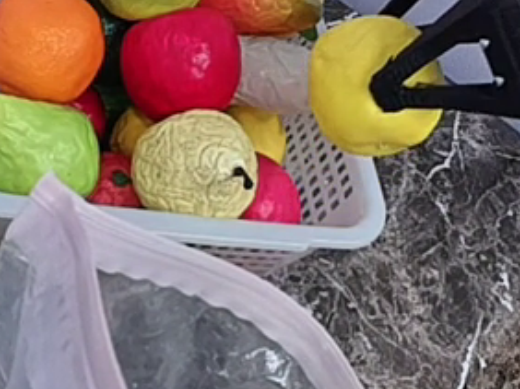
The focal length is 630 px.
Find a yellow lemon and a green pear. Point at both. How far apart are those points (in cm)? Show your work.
Yellow lemon: at (353, 52), depth ≈ 31.8 cm
Green pear: at (21, 139), depth ≈ 30.7 cm
Gap in the image plane ≈ 17.6 cm
Depth gap = 31.8 − 30.7 = 1.1 cm
Total distance = √(gap in the image plane² + depth gap²) = √(17.6² + 1.1²) = 17.6 cm
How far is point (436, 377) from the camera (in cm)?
45.8
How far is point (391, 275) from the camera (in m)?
0.507
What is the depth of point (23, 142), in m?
0.308
